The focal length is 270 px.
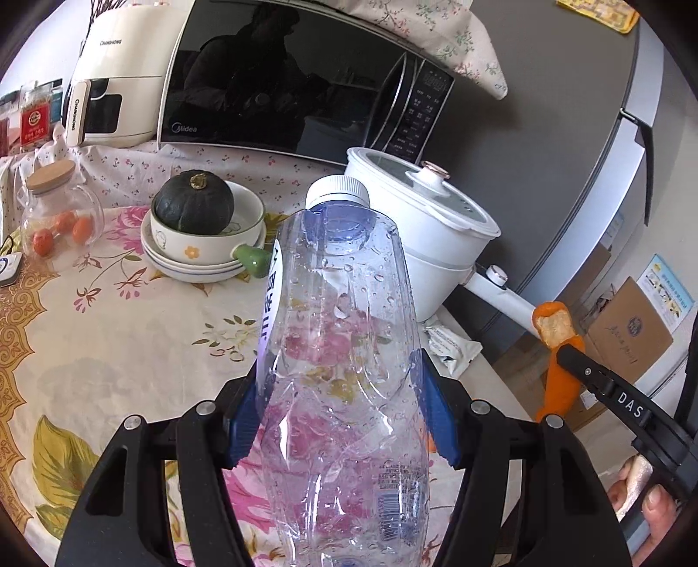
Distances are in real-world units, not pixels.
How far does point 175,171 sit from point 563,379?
0.566 m

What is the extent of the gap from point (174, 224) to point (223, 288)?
10.2cm

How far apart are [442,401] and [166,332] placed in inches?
10.77

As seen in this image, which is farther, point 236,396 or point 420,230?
point 420,230

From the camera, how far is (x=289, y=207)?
505 mm

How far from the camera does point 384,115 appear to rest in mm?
384

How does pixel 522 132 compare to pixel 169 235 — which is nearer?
pixel 169 235

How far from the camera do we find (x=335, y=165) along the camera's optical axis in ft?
1.562

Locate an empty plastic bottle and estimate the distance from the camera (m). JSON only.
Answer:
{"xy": [340, 349], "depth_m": 0.088}

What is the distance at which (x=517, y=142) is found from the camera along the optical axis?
417 mm

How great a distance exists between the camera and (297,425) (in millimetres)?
76

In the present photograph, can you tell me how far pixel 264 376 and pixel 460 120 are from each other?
2.406ft

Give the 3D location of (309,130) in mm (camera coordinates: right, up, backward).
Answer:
(-55, 257, -379)

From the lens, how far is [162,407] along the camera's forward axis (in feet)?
0.604

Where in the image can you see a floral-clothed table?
(109, 340)

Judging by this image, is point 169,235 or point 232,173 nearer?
point 169,235

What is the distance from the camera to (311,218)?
120mm

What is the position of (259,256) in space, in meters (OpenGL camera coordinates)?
(-0.089, 0.034, -0.273)

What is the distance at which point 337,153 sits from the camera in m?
0.425
